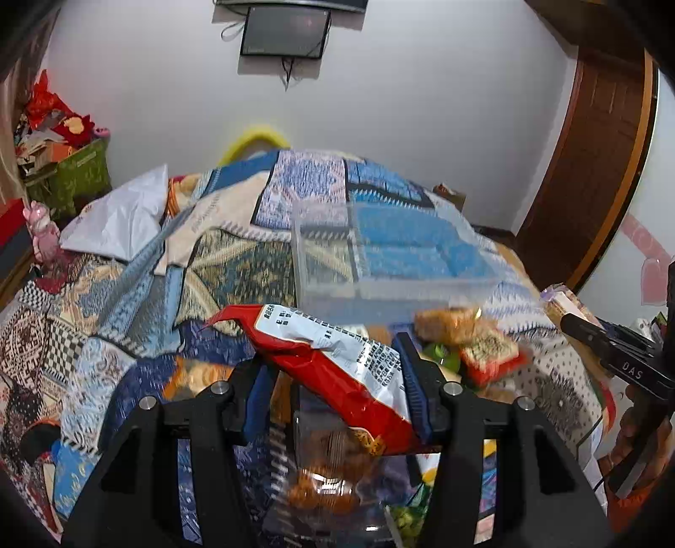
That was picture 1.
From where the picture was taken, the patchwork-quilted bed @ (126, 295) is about 282mm away.
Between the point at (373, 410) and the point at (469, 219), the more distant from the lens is the point at (469, 219).
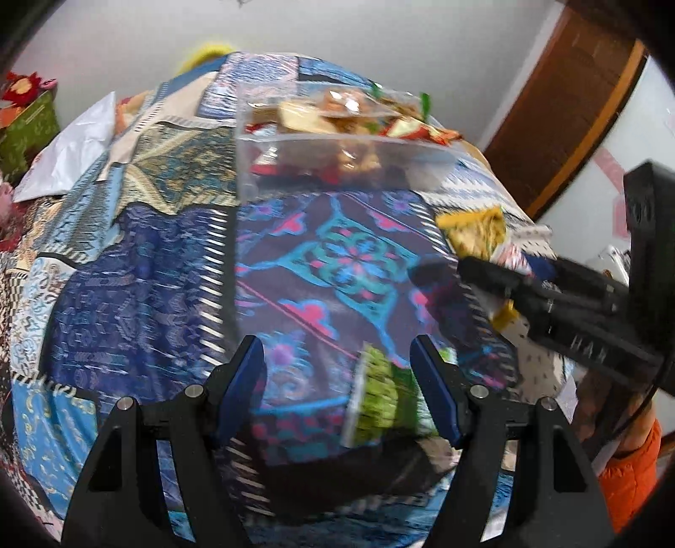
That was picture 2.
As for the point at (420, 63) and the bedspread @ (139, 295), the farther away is the point at (420, 63).
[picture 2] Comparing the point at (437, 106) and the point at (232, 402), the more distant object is the point at (437, 106).
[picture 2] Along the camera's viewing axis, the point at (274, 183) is 230mm out.
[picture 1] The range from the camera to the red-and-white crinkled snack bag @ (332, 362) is 88mm.
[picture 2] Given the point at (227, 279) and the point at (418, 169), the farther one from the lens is the point at (418, 169).
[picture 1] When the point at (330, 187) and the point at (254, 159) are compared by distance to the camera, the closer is the point at (330, 187).
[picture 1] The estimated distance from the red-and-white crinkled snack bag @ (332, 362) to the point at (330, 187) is 490mm.
